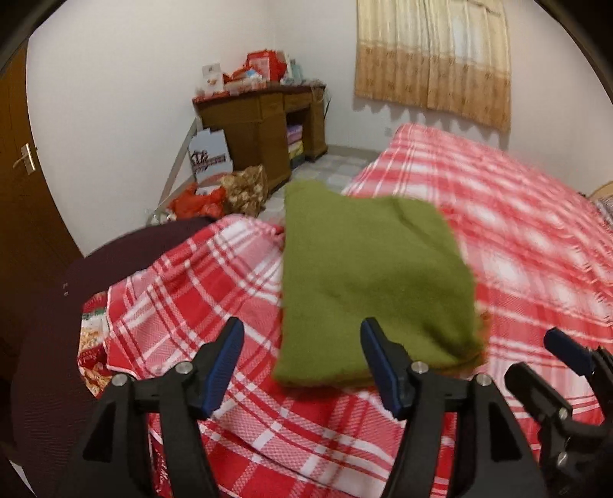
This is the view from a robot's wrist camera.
Judging from the image, how far is the spot at pixel (x=417, y=117) from the spot at pixel (x=268, y=410)? In centimetres, please. No need to be exact. Number only. Answer: 246
I'd like to know which is nearer the camera: the spot at pixel (x=389, y=362) or the spot at pixel (x=417, y=117). Answer: spot at pixel (x=389, y=362)
Note to self: check how much farther the spot at pixel (x=424, y=187) is from the camera than the spot at pixel (x=291, y=429). In centimetres, please. No need to be exact. Number only. Answer: 29
depth check: the spot at pixel (x=192, y=425) beyond the spot at pixel (x=470, y=209)? Answer: No.
